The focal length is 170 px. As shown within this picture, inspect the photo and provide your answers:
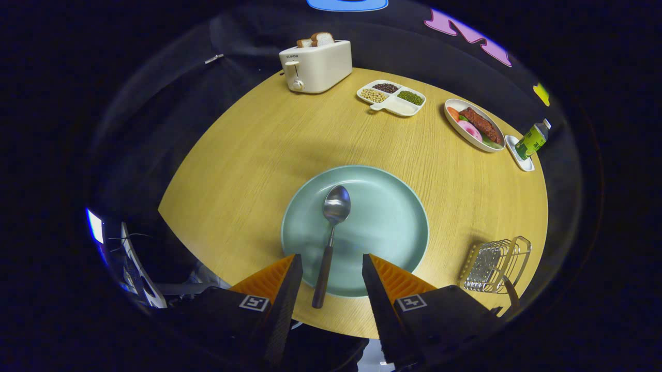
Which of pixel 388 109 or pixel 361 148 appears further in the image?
pixel 388 109

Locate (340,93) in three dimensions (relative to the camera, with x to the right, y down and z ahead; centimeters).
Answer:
(1.2, -31.0, 38.5)

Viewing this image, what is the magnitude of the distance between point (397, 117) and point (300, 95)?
0.889 feet

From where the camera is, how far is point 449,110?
0.322 m

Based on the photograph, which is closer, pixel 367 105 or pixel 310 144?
pixel 310 144

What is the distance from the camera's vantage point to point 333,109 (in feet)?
1.165

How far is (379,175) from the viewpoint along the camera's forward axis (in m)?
0.250

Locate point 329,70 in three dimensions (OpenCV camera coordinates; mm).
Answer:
(-15, -362, 323)

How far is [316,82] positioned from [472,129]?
1.368ft

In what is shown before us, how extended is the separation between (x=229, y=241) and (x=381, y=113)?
43.3cm

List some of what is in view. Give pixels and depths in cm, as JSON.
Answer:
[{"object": "spoon", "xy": [331, 233], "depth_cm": 22.9}, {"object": "plate", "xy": [393, 217], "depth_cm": 23.7}]

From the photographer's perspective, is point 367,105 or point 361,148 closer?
point 361,148

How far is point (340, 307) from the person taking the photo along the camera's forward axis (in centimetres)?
18.7

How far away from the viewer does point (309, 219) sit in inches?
9.62

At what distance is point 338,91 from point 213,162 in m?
0.387

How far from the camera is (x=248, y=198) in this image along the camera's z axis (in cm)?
27.4

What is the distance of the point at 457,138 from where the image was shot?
0.976ft

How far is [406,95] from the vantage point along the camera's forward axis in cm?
35.3
